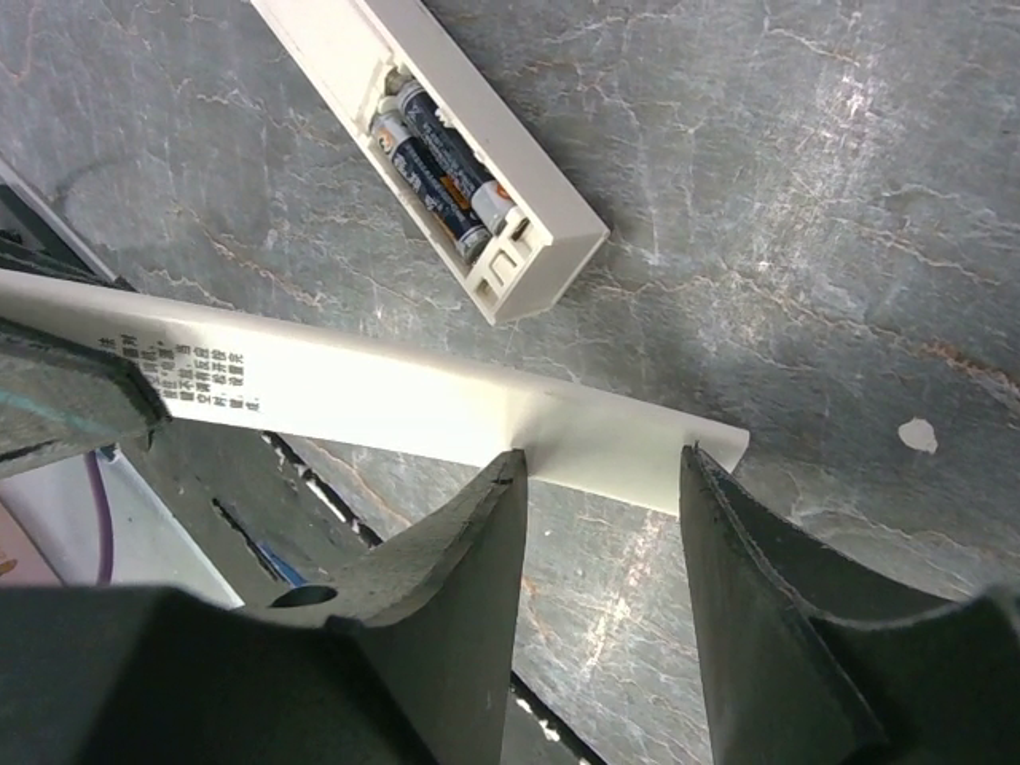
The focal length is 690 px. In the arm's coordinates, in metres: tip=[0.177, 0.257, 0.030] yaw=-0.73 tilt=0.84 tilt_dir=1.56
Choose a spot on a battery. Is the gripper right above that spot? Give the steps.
Battery: pixel (416, 166)
Where the gripper would land: (602, 463)
Gap right in the image ≈ -0.053 m
Gap up in the image ≈ 0.062 m
Image right, in the arm's axes = (cos(yaw), sin(yaw)) = (cos(-0.73), sin(-0.73)) = (0.745, -0.667)
Image up, in the arm's axes = (-sin(yaw), cos(yaw)) = (0.667, 0.745)
Move = gap right × image right + gap up × image up = -0.053 × (0.745, -0.667) + 0.062 × (0.667, 0.745) = (0.002, 0.082) m
Goal = tip + move = (0.177, 0.257) + (0.002, 0.082) = (0.179, 0.339) m
Length of the move = √(0.002² + 0.082²) = 0.082 m
Lined up (within 0.02 m)? 0.082 ≥ 0.02, so no
